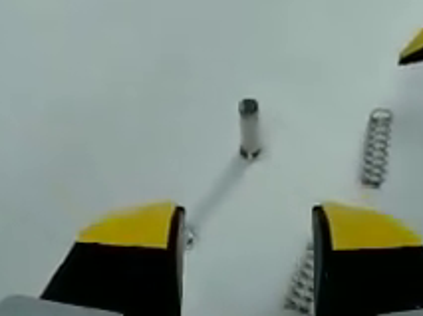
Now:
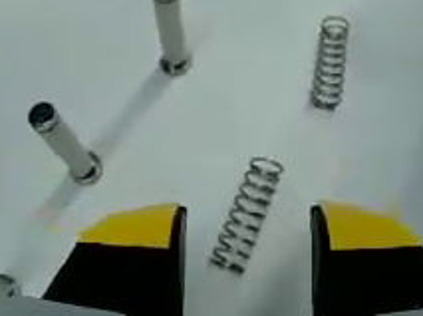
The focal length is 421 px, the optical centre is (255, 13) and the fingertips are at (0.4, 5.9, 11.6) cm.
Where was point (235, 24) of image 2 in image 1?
[298, 111]
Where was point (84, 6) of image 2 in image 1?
[167, 98]
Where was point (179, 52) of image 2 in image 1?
[255, 143]
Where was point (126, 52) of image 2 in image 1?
[204, 136]
